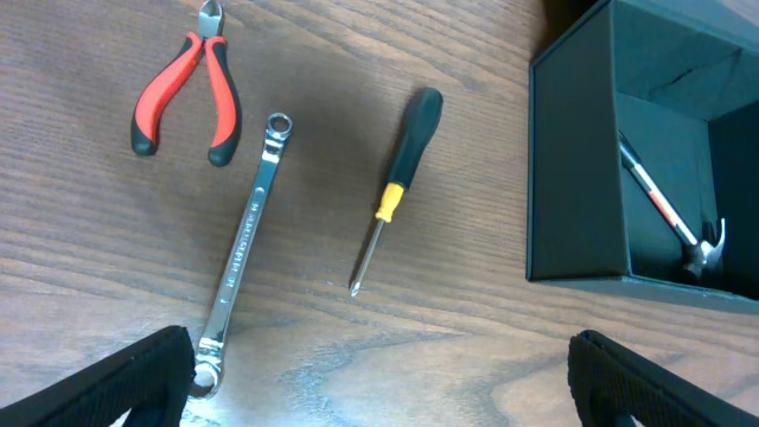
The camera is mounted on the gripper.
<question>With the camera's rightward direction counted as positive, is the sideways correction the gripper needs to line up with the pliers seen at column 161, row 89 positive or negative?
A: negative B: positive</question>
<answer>A</answer>
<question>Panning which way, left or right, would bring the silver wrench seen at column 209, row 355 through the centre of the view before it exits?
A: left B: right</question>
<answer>A</answer>
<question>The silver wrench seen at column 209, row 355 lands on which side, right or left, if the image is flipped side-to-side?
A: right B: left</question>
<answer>A</answer>
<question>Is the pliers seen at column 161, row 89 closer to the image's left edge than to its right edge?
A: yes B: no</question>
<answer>A</answer>
